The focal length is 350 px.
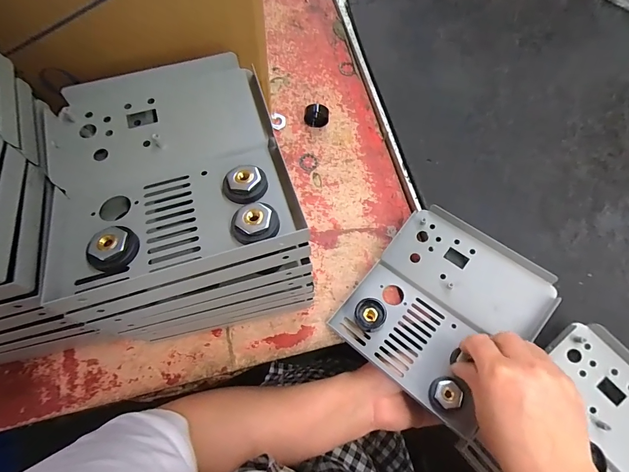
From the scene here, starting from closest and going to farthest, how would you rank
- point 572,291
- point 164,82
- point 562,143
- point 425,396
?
point 164,82 → point 425,396 → point 572,291 → point 562,143

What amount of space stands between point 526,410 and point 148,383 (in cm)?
32.2

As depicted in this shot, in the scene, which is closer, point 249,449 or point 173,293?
point 173,293

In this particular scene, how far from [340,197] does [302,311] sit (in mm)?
139

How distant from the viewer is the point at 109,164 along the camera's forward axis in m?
0.259

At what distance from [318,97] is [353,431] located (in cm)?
39.3

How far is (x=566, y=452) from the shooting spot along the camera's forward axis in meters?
0.226

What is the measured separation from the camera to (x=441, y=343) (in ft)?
1.107

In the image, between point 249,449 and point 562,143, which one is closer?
point 249,449

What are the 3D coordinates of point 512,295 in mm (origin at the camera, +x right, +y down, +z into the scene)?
(192, 58, 335)

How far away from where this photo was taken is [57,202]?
0.795 feet

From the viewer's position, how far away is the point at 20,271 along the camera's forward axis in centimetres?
20.7

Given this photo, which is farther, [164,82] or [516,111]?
[516,111]

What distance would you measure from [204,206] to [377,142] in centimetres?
26.9

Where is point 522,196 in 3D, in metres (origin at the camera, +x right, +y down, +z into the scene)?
(0.242, -0.046, 0.402)

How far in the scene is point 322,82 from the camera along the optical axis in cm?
46.7

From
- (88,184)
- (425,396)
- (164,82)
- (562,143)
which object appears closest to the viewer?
(88,184)

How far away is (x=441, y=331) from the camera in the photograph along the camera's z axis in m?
0.343

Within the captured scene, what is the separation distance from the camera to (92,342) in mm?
341

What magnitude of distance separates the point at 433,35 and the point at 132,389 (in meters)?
0.578

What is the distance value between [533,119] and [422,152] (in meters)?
0.168

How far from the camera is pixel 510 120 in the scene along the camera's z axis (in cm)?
44.9

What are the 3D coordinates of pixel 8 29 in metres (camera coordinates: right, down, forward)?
(-0.221, -0.149, 0.250)
